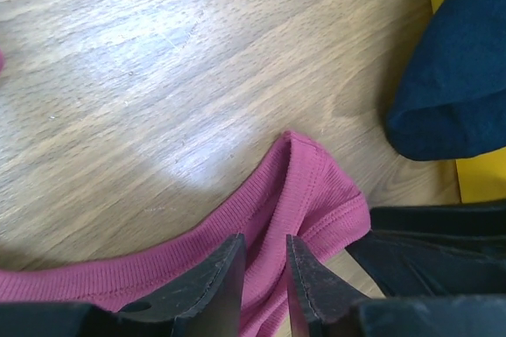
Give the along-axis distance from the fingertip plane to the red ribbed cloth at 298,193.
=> 3 cm.
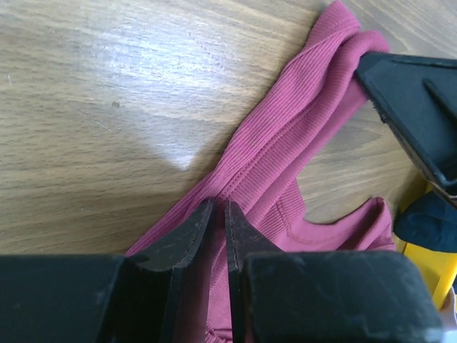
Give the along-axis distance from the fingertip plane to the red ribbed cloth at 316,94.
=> 6 cm.
